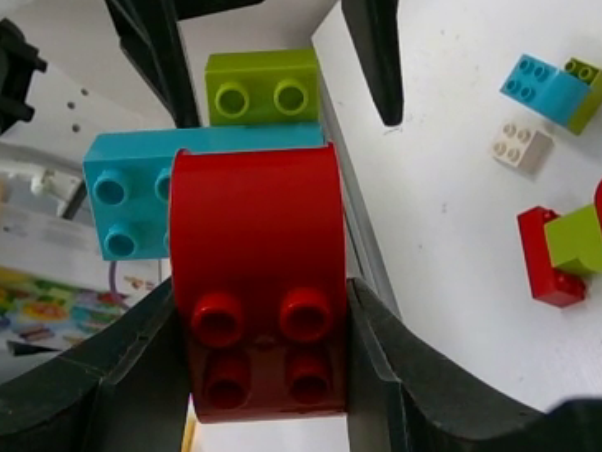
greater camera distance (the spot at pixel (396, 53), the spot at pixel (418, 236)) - the spot at pixel (418, 236)
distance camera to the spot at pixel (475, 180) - 545 millimeters
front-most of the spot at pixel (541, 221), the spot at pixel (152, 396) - the spot at pixel (152, 396)
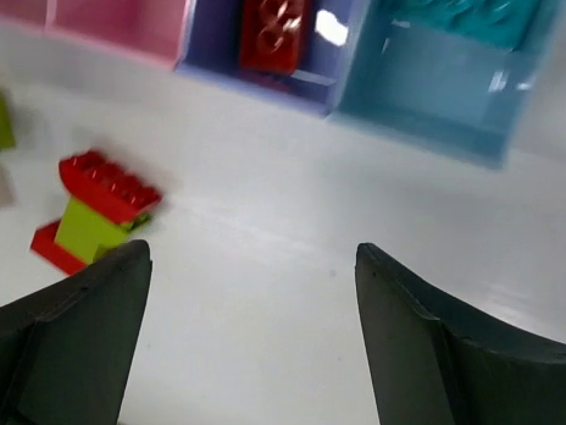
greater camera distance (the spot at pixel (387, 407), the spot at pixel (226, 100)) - the spot at pixel (226, 100)
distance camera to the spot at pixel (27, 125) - 339 millimeters
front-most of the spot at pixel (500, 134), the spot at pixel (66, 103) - the spot at pixel (500, 134)
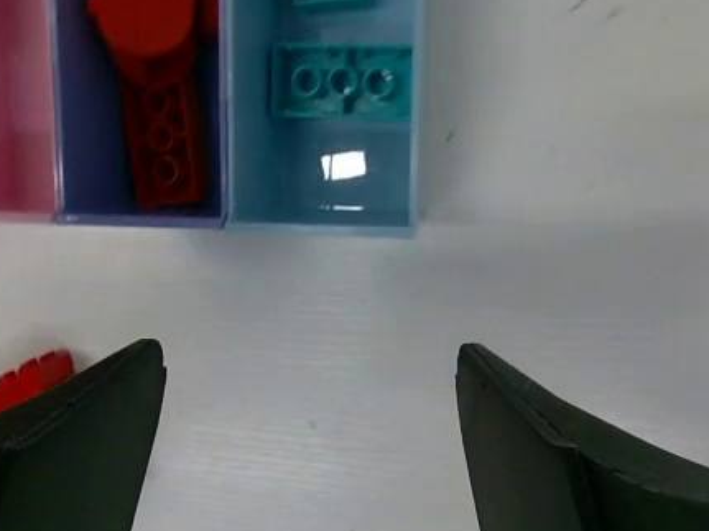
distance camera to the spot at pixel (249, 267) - 330 millimeters
